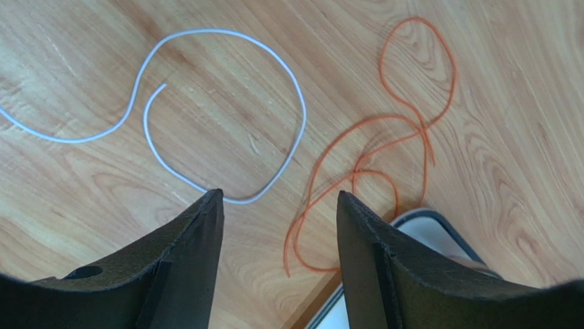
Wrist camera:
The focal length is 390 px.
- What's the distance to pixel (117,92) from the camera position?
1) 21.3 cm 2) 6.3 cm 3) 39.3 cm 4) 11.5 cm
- 1)
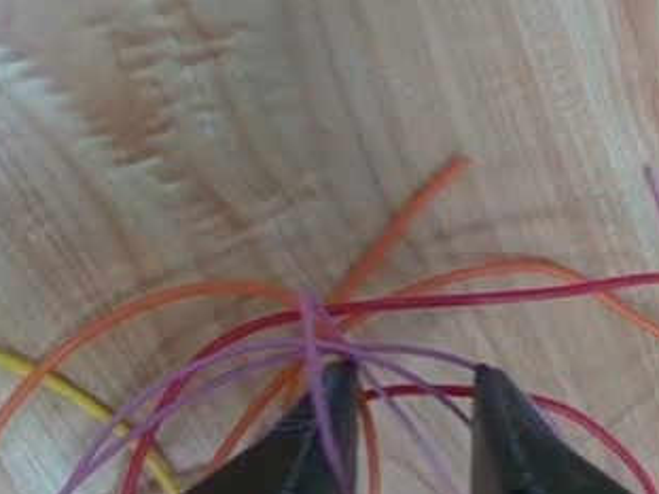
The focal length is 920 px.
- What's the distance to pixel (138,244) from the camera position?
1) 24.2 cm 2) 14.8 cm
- 2)
